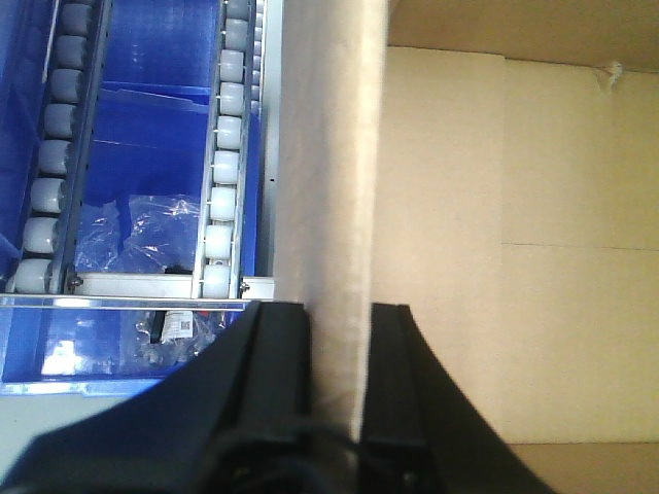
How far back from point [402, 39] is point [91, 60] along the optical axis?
Approx. 17.5 centimeters.
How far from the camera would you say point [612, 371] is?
Approx. 34.1 centimeters.
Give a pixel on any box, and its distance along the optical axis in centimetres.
[330, 154], 9.7 centimeters
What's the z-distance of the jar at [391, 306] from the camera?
No jar in this image.
